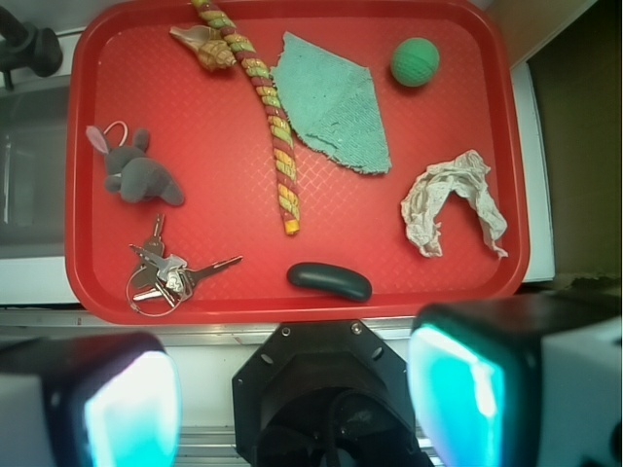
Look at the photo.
Next, the distance between the spot at pixel 451,31 and the spot at pixel 189,89.
[A] 569 mm
[B] 261 mm
[C] 1241 mm
[D] 119 mm
-> [B]
How far from the camera would you say the spot at pixel 152,121 is?
[A] 142 mm
[B] 600 mm
[C] 292 mm
-> [C]
Please determine how far apart the spot at pixel 86,315 and the spot at pixel 313,211 are.
[A] 393 mm
[B] 226 mm
-> [B]
If I drew a straight line from the spot at pixel 436,36 to the spot at pixel 210,41, how long would it be?
[A] 136 mm
[B] 215 mm
-> [B]
Quick one: depth of the spot at pixel 313,211?
[A] 288 mm
[B] 448 mm
-> [A]
